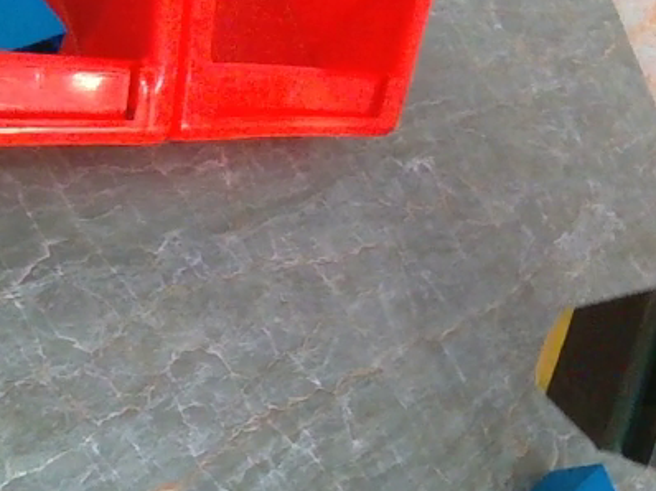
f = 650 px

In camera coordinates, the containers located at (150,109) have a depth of 232 mm.
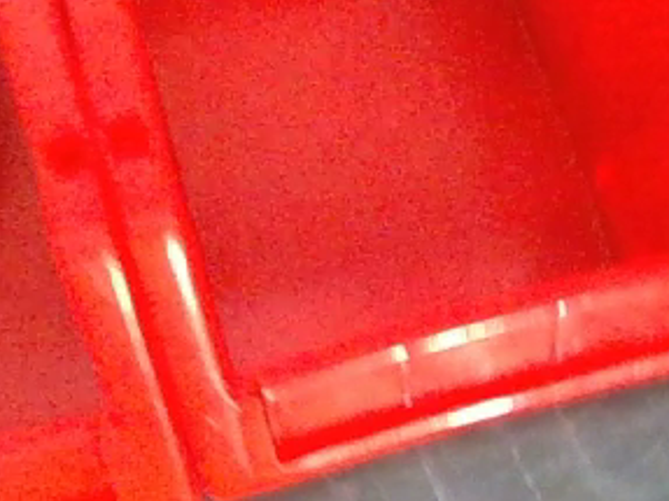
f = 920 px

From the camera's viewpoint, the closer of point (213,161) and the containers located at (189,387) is the containers located at (189,387).
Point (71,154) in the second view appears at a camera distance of 147 mm.
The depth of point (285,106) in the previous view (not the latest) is 275 mm.
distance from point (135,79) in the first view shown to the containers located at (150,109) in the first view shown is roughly 11 mm
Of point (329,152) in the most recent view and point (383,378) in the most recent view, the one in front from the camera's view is point (383,378) in the most recent view.
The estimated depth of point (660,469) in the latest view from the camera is 216 mm.
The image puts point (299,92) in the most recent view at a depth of 238 mm.
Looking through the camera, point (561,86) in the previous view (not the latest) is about 513 mm away.
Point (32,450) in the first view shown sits 202 mm from the camera.
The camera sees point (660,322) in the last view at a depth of 188 mm.
